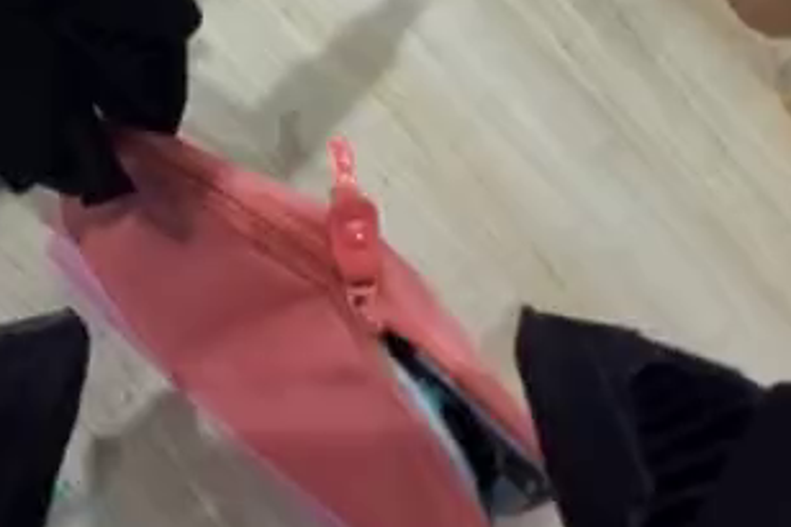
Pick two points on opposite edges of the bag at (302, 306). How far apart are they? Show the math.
Physical size ≈ 19.9 cm
Opposite edges: (127, 134), (512, 512)
Apparent size = √((512 - 127)² + (512 - 134)²) = 540 px
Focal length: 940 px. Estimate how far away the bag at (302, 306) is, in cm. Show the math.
Distance = focal length · physical size / apparent size = 940 · 19.9 / 540 = 34.6 cm
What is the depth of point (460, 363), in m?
0.318
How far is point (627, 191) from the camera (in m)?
0.434
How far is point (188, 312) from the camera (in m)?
0.354
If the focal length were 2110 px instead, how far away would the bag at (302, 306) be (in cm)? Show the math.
Distance = focal length · physical size / apparent size = 2110 · 19.9 / 540 = 77.8 cm
